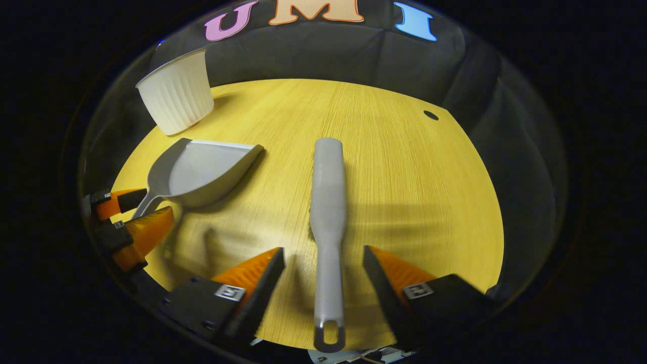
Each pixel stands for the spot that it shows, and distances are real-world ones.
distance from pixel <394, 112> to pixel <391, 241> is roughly 357mm
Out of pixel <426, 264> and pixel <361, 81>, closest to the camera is pixel <426, 264>.
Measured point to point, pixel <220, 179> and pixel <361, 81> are 588mm apart.
